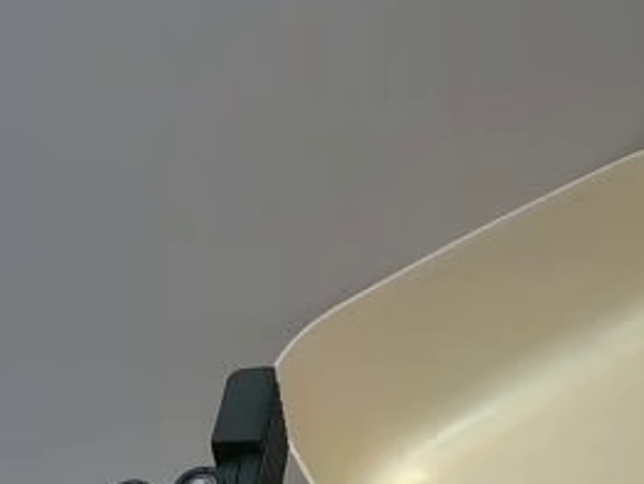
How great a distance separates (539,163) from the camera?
426mm

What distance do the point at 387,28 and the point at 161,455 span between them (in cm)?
19.1

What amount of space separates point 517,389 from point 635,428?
0.058m

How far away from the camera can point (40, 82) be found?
34.1cm

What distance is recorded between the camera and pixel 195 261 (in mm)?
379

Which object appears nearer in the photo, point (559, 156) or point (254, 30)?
point (254, 30)

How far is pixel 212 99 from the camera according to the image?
364 mm

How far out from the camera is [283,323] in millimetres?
401

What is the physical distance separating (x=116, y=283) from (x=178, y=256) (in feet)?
0.079

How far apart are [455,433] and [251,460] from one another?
265mm

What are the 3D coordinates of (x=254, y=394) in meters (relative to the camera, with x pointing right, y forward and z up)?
(-0.011, 0.175, -0.027)

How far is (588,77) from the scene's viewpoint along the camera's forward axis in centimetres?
42.2

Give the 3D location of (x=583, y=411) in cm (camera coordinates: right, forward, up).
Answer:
(11.2, 40.9, -7.3)

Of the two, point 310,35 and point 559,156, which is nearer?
point 310,35

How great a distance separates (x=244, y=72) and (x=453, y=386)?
163 millimetres

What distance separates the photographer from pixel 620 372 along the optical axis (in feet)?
1.387

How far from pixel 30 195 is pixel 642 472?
0.817 feet

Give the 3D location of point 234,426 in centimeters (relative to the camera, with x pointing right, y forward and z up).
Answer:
(-1.4, 17.0, -3.1)

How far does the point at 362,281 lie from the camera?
16.11 inches

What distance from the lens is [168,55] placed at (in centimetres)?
35.4
